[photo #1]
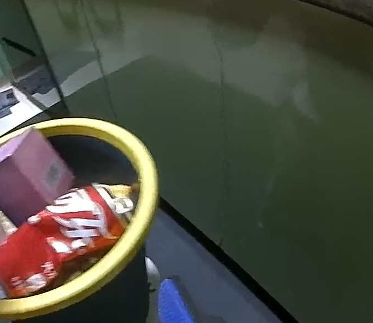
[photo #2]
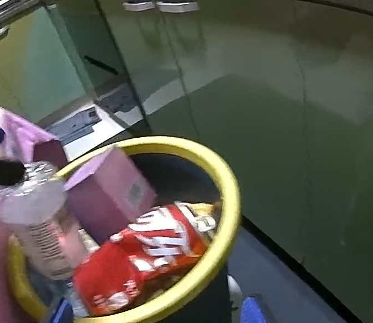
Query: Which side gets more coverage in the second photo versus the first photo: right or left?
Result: left
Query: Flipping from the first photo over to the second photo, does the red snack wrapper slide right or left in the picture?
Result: right
